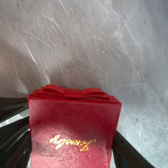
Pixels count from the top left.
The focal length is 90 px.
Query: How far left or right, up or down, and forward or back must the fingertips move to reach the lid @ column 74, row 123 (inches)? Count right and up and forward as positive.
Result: (+0.1, +0.7, +0.0)
